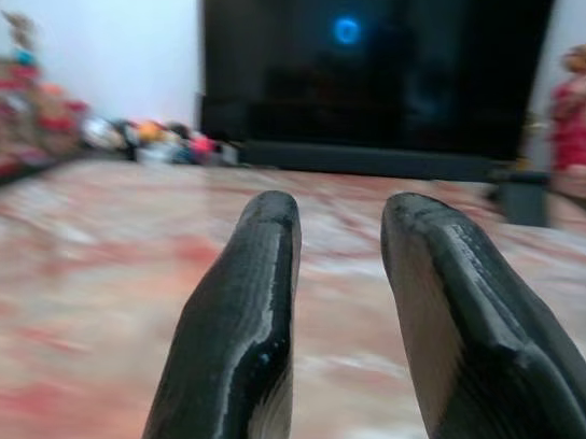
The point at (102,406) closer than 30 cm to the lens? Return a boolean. True
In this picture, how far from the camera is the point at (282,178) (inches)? Around 31.3 in.
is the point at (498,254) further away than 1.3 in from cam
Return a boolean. True
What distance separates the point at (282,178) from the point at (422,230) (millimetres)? Around 725 mm.
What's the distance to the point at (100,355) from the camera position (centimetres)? Around 27.1 cm.
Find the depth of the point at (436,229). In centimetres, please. Around 7.4 cm.
